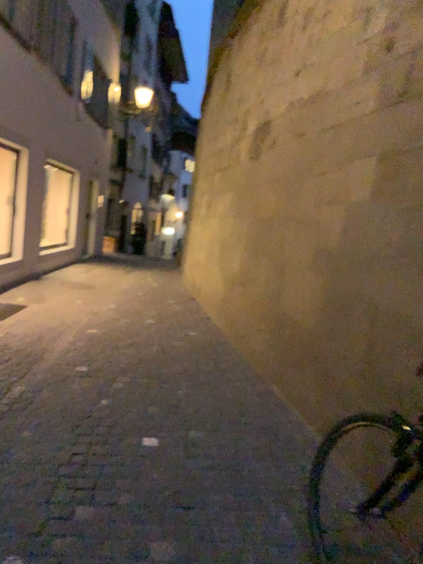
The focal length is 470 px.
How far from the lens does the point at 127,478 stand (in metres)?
2.38

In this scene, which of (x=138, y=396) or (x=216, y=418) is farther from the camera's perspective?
(x=138, y=396)

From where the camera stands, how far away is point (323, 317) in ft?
9.88

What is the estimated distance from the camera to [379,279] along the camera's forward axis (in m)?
2.48

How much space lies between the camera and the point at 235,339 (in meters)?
4.73

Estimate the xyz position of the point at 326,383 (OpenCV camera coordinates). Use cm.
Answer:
(71, 66, 289)

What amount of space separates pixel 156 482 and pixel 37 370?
6.03 feet

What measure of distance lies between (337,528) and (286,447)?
777 millimetres

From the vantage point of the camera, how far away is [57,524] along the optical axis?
201cm

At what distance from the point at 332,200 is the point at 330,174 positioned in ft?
0.67

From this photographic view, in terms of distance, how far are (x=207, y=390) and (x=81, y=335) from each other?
1.81 meters

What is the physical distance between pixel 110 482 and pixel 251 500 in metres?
0.70

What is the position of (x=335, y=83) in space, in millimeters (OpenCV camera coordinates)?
(871, -1347, 3299)

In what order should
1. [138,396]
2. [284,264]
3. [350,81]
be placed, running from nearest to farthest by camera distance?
[350,81]
[138,396]
[284,264]

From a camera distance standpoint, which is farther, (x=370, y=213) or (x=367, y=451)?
(x=370, y=213)

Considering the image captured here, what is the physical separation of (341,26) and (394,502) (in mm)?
3067

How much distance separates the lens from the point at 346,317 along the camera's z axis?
9.04 feet

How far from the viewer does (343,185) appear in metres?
2.98

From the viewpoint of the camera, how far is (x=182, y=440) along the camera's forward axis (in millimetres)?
2816

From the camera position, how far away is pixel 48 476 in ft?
7.72

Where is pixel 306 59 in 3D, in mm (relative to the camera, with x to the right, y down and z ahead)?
(794, -1797, 3908)

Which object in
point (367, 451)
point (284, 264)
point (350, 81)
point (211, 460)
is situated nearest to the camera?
point (367, 451)

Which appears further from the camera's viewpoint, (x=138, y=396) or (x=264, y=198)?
(x=264, y=198)
